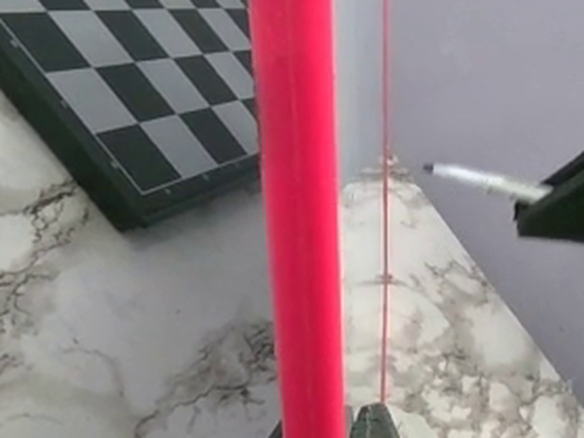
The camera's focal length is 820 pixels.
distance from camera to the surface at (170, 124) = 447 mm
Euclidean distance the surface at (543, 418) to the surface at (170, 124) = 354 mm
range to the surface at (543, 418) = 595 mm
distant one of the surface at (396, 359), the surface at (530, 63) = the surface at (530, 63)
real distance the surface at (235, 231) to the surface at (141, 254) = 81 mm
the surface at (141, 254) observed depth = 396 mm
